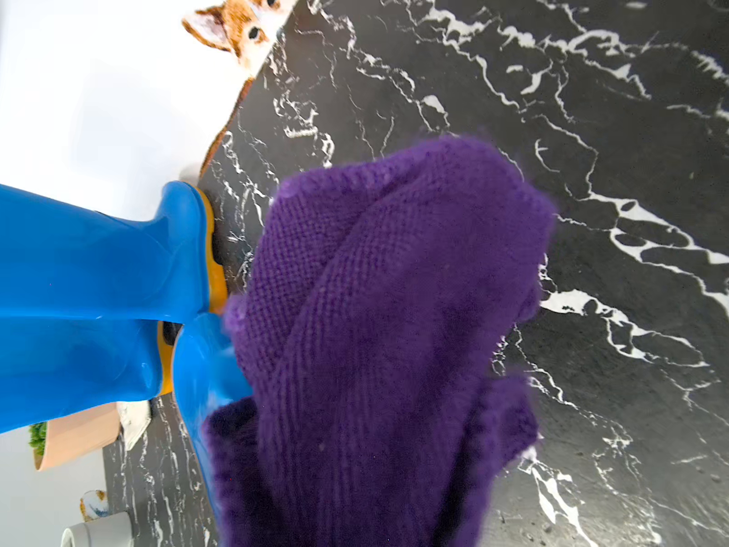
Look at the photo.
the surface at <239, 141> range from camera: 46 centimetres.
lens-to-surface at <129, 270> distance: 35 centimetres.
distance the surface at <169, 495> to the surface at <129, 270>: 40 centimetres.
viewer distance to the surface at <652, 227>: 19 centimetres.
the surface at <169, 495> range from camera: 51 centimetres.
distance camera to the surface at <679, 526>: 17 centimetres.
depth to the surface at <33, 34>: 33 centimetres.
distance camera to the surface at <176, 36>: 39 centimetres.
